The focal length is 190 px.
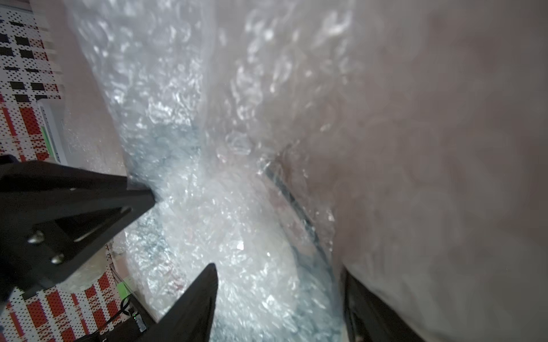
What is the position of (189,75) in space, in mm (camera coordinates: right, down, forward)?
(-41, -42, 93)

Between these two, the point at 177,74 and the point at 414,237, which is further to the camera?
the point at 177,74

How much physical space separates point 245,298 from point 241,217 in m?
0.07

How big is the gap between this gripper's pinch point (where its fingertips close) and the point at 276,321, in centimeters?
5.7

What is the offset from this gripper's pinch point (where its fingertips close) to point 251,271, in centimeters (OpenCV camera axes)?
(-1.6, 1.5, 3.6)

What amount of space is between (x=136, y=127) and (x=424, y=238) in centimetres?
17.3

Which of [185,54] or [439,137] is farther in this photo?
[185,54]

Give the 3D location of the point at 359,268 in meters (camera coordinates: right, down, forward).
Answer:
(0.038, 0.042, 0.087)

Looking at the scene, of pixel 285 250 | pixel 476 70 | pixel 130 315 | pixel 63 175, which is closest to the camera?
pixel 476 70

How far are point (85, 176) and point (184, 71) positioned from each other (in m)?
0.12

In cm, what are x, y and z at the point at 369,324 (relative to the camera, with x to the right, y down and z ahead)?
(3.0, 4.7, 6.2)

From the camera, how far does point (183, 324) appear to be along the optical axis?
0.07 m

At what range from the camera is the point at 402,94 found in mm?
63

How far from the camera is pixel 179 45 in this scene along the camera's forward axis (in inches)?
3.46

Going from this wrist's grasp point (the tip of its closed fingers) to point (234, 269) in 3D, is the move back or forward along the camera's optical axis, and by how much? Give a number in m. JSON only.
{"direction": "forward", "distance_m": 0.045}

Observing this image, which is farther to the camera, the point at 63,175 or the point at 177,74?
the point at 63,175

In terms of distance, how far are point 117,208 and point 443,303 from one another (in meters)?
0.20

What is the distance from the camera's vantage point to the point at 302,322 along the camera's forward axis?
0.12 metres

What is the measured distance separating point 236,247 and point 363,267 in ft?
0.27

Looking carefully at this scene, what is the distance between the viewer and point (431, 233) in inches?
2.70

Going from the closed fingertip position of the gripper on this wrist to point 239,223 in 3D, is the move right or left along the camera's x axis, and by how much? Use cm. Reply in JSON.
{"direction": "left", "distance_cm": 2.3}

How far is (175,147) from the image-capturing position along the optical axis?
0.12m

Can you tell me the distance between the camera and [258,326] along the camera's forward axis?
143 millimetres

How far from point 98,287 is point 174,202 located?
74.6 cm

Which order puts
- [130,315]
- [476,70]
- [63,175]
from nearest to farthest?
[476,70], [63,175], [130,315]

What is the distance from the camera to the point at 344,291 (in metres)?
0.08

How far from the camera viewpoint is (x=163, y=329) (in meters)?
0.06
